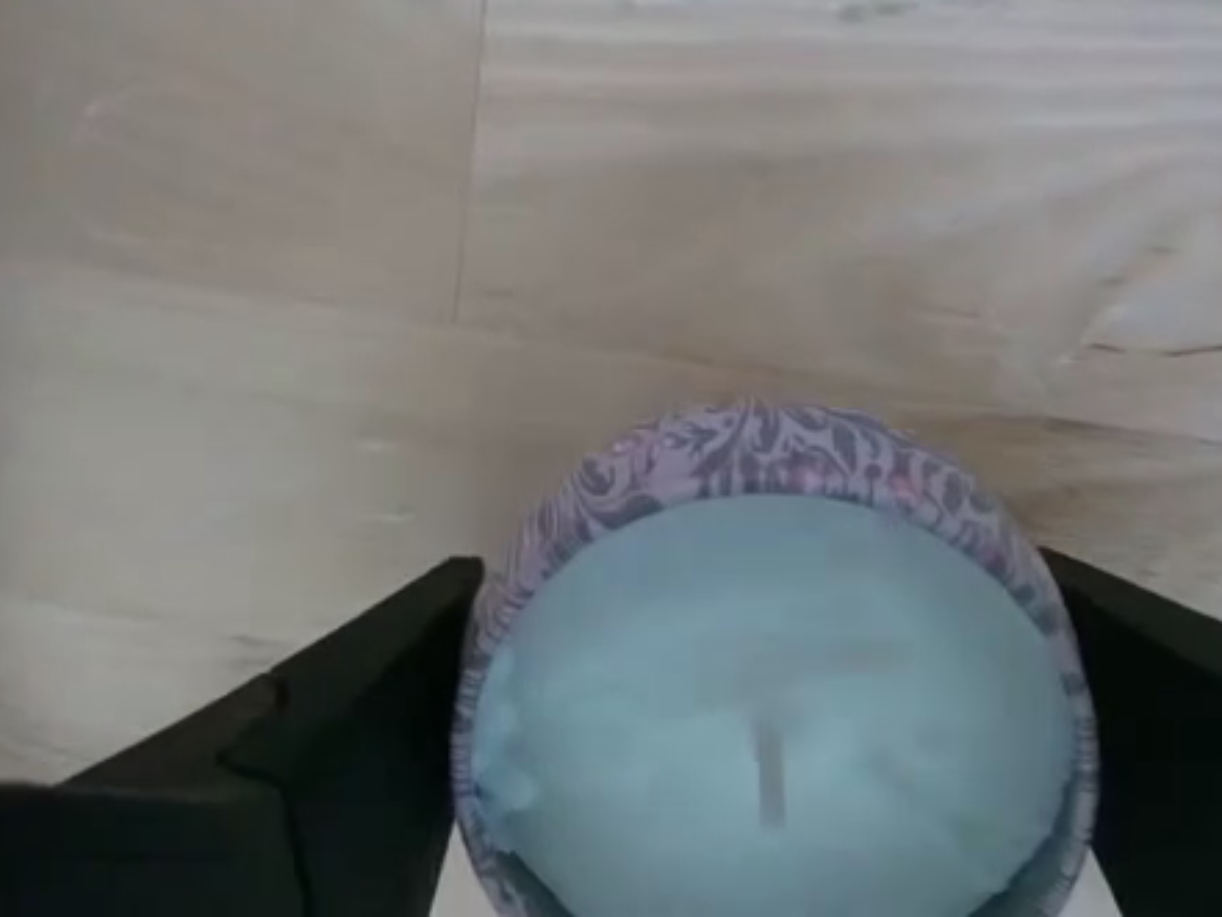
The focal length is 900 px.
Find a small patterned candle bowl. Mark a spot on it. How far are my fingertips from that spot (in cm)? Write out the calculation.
Where the fingertips would meet: at (738, 584), depth ≈ 11.0 cm
Small patterned candle bowl: at (774, 732), depth ≈ 7.1 cm
Forward = object depth - fingertip depth = 7.1 - 11.0 = -3.9 cm
Right of the fingertips ≈ -0.1 cm
Down from the fingertips ≈ 0.5 cm
Total distance = √(forward² + right² + down²) = √((-3.9)² + (-0.1)² + 0.5²) = 3.9 cm
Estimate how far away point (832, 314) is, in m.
0.10
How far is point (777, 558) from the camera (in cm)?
6.8
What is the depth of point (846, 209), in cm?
10.1
